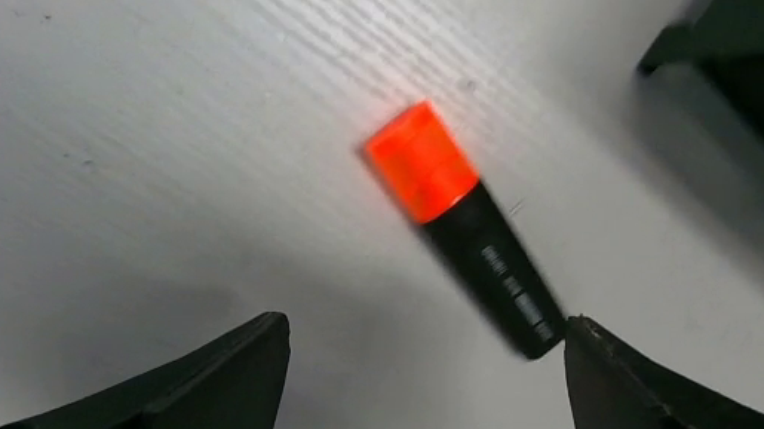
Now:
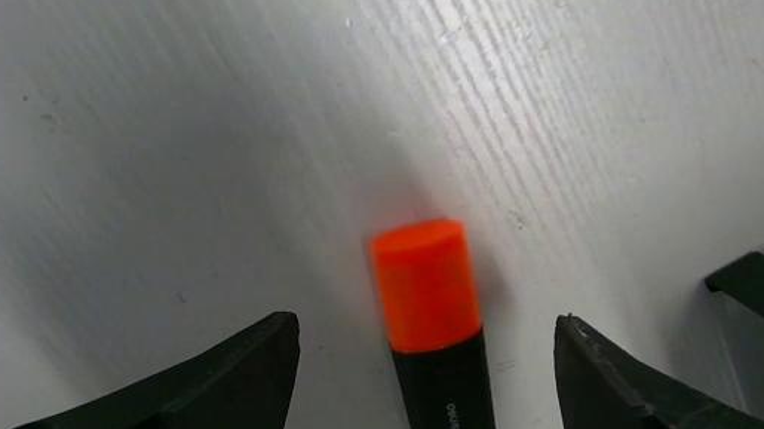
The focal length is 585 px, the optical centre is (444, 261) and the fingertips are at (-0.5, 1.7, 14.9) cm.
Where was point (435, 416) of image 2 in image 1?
[475, 263]
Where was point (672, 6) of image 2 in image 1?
out of view
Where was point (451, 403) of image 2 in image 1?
[487, 246]
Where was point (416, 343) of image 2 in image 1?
[434, 209]
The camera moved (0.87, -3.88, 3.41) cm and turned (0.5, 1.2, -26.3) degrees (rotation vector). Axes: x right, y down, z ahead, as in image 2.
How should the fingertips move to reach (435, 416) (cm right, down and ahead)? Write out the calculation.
Same point in image 1: (475, 263)
Lens distortion: small
Corrected for the turn = (475, 263) rotated by (-0.5, -1.2, 26.3) degrees = (458, 279)
Disparity in y = 279 - 416 = -137 px
Pixels from centre = 279 - 261 = 18 px
Depth = (focal length * move down - pixels from centre * move ahead) / disparity = (585 * (-3.88) - 18 * 3.41) / (-137) = (-2269.8 - 61.38) / (-137) = -2331.18 / (-137) = 17.0 cm
Right of the camera = (x - centre x) * depth / focal length = (435 - 444) * 17.0 / 585 = -0.3 cm
Down from the camera = (y - centre y) * depth / focal length = (416 - 261) * 17.0 / 585 = 4.5 cm
From the fingertips = (right, down, depth) - fingertips = (-0.3, 4.5, 17.0) - (-0.5, 1.7, 14.9) = (0.2, 2.8, 2.1) cm
If I closed now, would that point be between the fingertips? no
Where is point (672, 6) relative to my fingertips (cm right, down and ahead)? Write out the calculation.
Same point in image 1: out of view, so can't triangulate
Depth by eye ≈ 15.6 cm
Right of the camera ≈ 6.2 cm
Down from the camera ≈ -6.9 cm
From the fingertips = (right, down, depth) - fingertips = (6.2, -6.9, 15.6) - (-0.5, 1.7, 14.9) = (6.7, -8.6, 0.7) cm
If I closed now, would that point be between the fingertips? no
